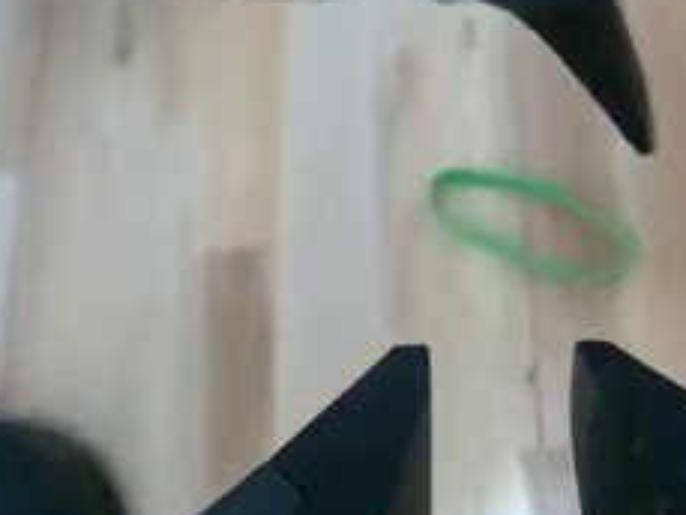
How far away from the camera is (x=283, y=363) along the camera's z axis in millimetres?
358

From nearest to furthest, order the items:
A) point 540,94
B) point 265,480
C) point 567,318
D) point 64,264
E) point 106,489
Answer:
point 265,480 < point 567,318 < point 540,94 < point 106,489 < point 64,264

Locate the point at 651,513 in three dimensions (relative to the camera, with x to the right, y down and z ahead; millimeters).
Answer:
(25, 21, 77)

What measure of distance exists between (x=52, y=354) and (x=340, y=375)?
0.432 ft

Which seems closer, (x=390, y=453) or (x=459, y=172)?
(x=390, y=453)

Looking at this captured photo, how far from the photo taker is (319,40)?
1.290 ft

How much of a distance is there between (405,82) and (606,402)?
0.962ft

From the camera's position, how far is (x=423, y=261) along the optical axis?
0.344m

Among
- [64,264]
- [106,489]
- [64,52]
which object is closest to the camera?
[106,489]

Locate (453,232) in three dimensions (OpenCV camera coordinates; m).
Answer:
(0.040, -0.009, 0.343)

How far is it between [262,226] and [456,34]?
0.105 m

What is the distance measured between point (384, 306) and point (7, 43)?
24.8cm

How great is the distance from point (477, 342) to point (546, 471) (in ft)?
0.159

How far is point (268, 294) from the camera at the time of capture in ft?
1.212

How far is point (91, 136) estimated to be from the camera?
43.4 centimetres

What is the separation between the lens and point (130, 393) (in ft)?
1.261

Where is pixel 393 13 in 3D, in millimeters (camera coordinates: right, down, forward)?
(21, -97, 381)

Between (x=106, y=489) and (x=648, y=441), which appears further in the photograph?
(x=106, y=489)

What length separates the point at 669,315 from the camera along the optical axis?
0.988 feet

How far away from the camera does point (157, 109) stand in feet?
1.381

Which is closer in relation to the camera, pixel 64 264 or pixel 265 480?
pixel 265 480

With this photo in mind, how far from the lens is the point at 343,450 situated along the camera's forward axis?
7.8 cm

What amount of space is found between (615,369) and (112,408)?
0.316 metres
